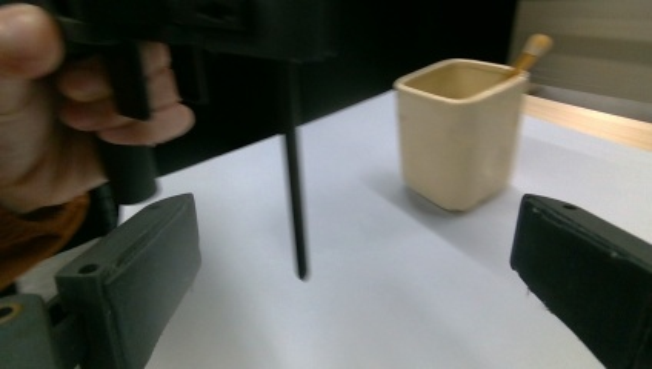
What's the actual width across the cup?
9.9 centimetres
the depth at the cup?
31.9 centimetres
